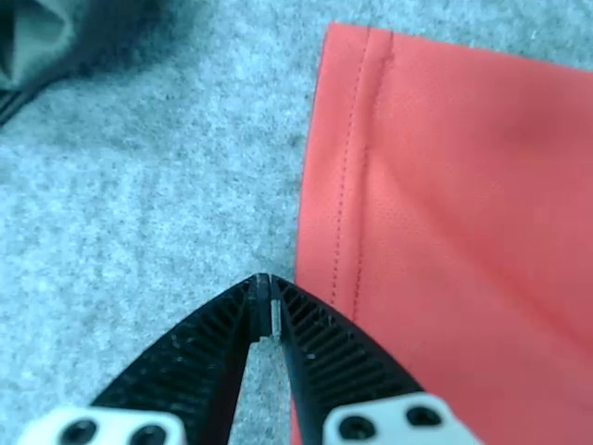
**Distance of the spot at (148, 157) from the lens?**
12.9 centimeters.

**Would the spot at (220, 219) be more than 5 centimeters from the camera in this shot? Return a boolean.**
True

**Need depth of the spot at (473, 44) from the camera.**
12.5 centimeters.

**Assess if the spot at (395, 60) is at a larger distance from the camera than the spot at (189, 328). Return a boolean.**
True

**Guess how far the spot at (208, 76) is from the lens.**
12.7 centimeters.

